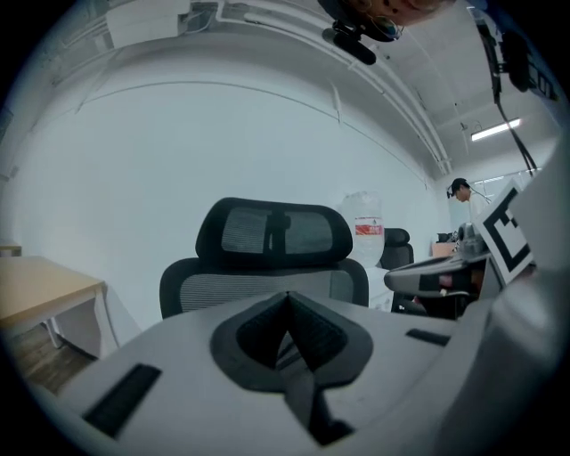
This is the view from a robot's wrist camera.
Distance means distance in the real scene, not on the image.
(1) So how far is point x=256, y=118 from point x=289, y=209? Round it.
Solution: around 77 centimeters
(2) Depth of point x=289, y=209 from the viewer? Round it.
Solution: around 34 centimeters
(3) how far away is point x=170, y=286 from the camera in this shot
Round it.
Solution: around 21 centimeters
